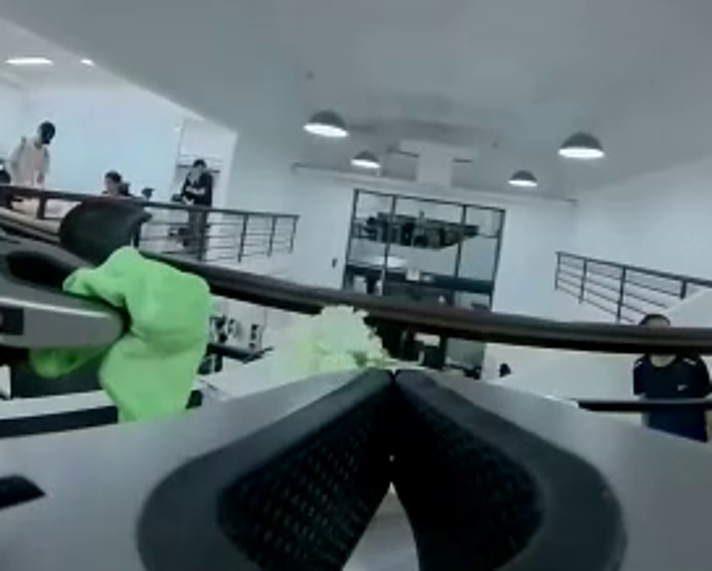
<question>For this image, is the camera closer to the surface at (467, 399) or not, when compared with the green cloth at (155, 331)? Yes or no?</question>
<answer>Yes</answer>
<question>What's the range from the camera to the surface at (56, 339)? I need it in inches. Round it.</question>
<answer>9 inches</answer>
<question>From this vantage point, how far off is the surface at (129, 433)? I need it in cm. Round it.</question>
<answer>8 centimeters</answer>
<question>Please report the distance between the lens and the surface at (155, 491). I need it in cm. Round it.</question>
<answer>7 centimeters</answer>
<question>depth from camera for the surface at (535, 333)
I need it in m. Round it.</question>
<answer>0.98 meters</answer>
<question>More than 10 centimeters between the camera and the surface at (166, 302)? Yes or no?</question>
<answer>Yes</answer>
